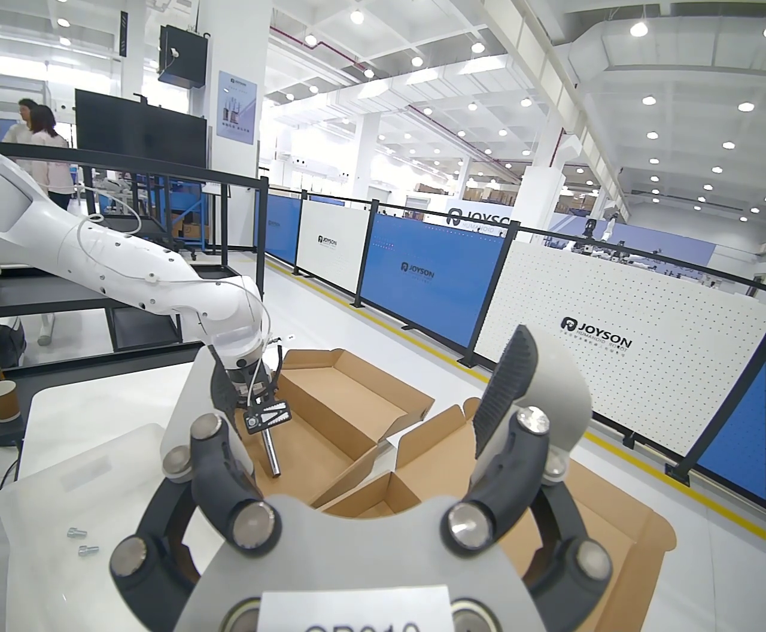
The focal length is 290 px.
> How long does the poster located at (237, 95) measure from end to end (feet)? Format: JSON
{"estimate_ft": 1.8}
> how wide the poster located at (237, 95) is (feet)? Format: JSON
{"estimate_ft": 1.1}
